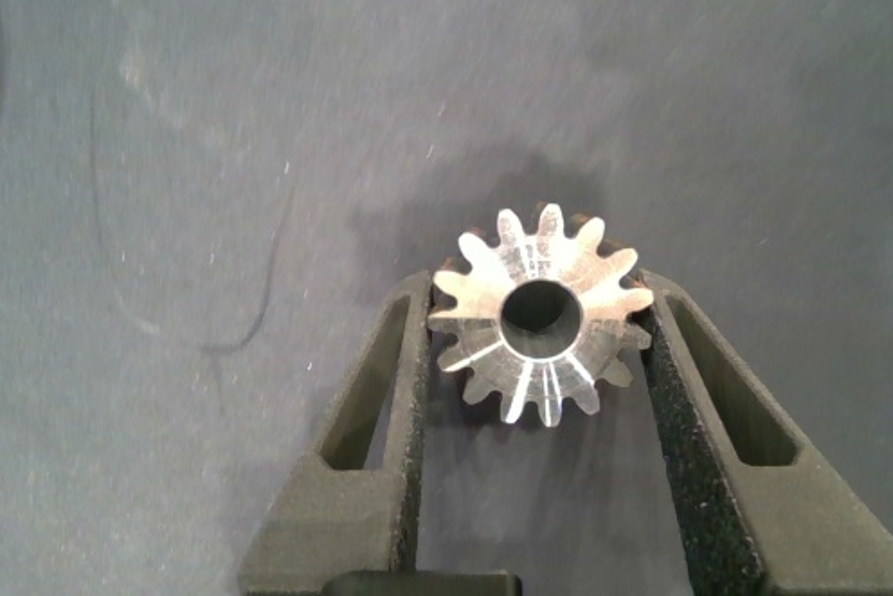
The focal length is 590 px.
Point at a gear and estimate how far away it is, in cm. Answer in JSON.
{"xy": [544, 328], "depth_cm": 11.8}
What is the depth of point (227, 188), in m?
0.141
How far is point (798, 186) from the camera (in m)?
0.137
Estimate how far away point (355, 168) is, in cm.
13.9
